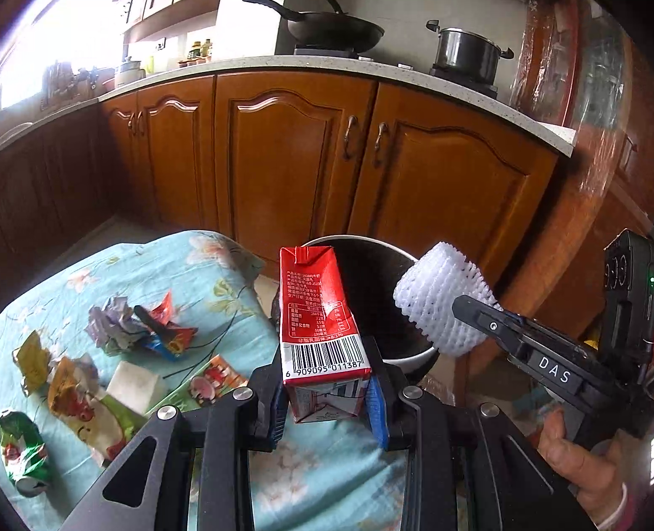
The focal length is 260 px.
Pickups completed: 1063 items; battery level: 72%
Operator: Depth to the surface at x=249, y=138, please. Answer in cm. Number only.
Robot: 65.4
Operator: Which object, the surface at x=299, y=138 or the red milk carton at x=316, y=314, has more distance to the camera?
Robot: surface at x=299, y=138
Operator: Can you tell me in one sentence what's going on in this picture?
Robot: A black gripper holds a small red and white carton near an open bin in a kitchen, beside a floral cloth scattered with crumpled wrappers.
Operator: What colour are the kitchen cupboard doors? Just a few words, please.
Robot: Warm reddish brown
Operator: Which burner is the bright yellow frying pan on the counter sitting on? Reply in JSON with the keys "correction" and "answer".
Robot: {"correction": "The frying pan is black, not bright yellow.", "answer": "It sits on a dark burner on the countertop, to the left of the metal pot."}
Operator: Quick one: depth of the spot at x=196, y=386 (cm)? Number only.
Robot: 16.7
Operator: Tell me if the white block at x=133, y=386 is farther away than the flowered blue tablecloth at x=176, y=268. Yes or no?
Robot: no
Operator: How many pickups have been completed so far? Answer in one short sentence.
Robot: So far, 1063 items have been picked up.
